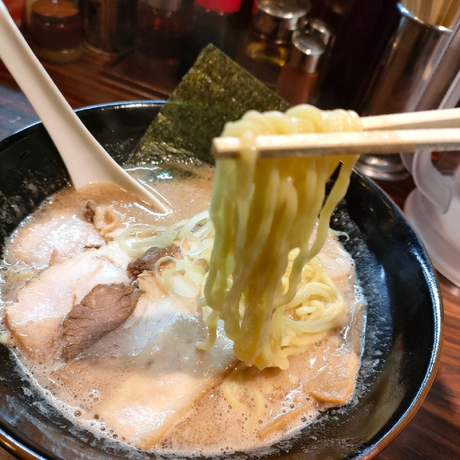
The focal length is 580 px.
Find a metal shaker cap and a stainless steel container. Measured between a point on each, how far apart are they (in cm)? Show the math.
Metal shaker cap: at (306, 52), depth ≈ 40.7 cm
Stainless steel container: at (402, 82), depth ≈ 39.0 cm
Gap in the image plane ≈ 6.7 cm
Depth gap = 40.7 - 39.0 = 1.7 cm
Distance = sqrt(gap in the image plane^2 + depth gap^2) = sqrt(6.7^2 + 1.7^2) = 6.9 cm
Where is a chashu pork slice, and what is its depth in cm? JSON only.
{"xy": [147, 369], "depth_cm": 27.2}
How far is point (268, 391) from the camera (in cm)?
27.7
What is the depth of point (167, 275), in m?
0.298
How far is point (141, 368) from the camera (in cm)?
27.3
